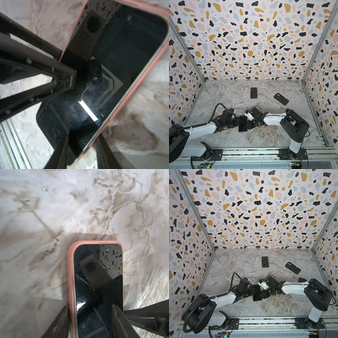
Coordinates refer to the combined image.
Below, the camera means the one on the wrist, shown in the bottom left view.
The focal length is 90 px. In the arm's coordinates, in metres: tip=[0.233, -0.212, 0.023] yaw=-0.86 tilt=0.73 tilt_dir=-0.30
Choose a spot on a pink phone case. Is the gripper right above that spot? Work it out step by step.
Pink phone case: at (70, 271)
Spot straight below the gripper: (87, 310)
Offset right in the picture ~ -0.015 m
Offset up in the picture ~ 0.039 m
Picture right, in the arm's axes = (cos(yaw), sin(yaw)) = (cos(-0.86), sin(-0.86)) = (0.652, -0.758)
Picture up, in the arm's axes = (-sin(yaw), cos(yaw)) = (0.758, 0.652)
Move = offset right * picture right + offset up * picture up = -0.015 * (0.652, -0.758) + 0.039 * (0.758, 0.652) = (0.020, 0.037) m
Target = tip + move = (0.233, -0.212) + (0.020, 0.037) = (0.253, -0.175) m
Distance to move = sqrt(0.020**2 + 0.037**2) = 0.042 m
Lined up (within 0.02 m)? 0.042 >= 0.02, so no
